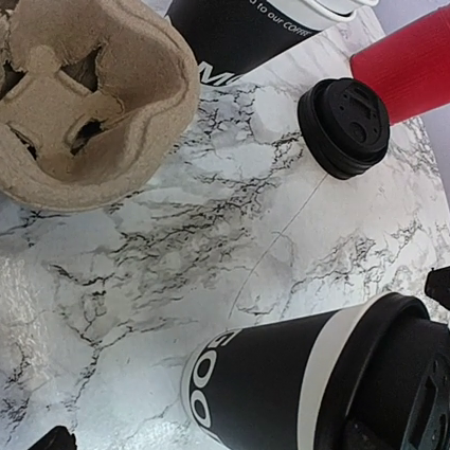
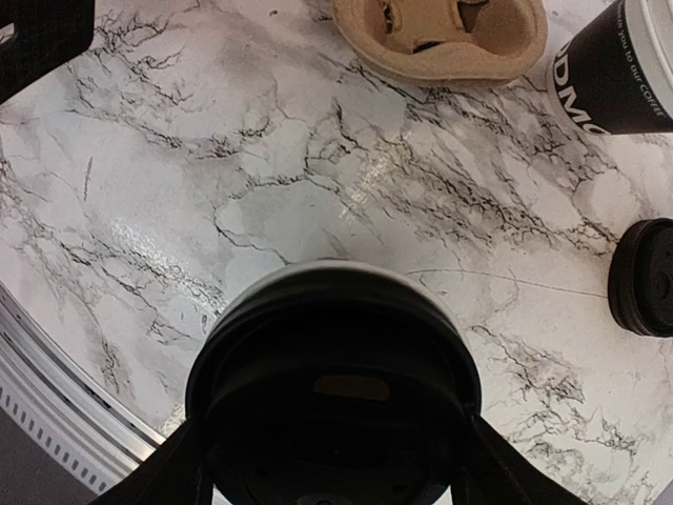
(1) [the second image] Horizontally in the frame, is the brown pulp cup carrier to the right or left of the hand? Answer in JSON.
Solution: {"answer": "right"}
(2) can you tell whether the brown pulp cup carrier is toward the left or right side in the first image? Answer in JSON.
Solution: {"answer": "left"}
